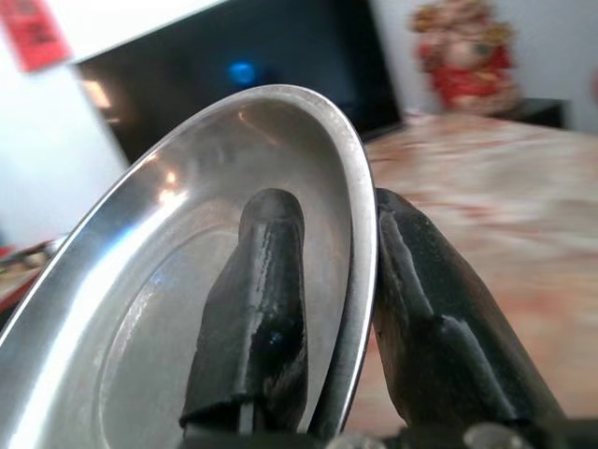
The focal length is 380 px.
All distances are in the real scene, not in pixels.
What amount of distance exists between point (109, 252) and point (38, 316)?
4.5 centimetres

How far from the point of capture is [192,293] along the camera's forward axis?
16.8 centimetres

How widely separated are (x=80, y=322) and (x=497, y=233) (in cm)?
33.8

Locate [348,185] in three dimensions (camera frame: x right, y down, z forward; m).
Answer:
(0.012, -0.008, 0.088)

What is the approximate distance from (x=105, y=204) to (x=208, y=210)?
0.065 metres

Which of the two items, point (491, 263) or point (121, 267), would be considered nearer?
point (121, 267)

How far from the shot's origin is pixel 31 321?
0.619 ft

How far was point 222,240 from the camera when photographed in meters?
0.176

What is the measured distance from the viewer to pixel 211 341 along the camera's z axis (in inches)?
2.42

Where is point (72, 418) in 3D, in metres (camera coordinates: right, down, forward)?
(-0.097, 0.086, 0.163)

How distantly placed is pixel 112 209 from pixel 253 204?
0.153m

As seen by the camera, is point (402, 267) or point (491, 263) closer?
point (402, 267)

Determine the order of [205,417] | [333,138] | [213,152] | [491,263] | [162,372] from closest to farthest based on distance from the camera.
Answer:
[205,417]
[333,138]
[162,372]
[213,152]
[491,263]

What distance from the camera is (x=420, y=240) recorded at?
0.071 meters

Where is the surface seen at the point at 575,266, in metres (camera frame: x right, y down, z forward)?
(0.204, 0.033, 0.274)

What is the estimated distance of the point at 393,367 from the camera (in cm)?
6.8

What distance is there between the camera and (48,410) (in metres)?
0.171

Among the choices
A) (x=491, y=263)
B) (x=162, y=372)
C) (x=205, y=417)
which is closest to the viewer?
(x=205, y=417)

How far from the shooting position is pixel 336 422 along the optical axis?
61 millimetres

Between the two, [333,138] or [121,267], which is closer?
[333,138]

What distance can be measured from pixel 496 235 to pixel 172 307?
29.8 cm

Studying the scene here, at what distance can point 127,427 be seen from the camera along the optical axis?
0.145 metres

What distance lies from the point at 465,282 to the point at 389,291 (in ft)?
0.042
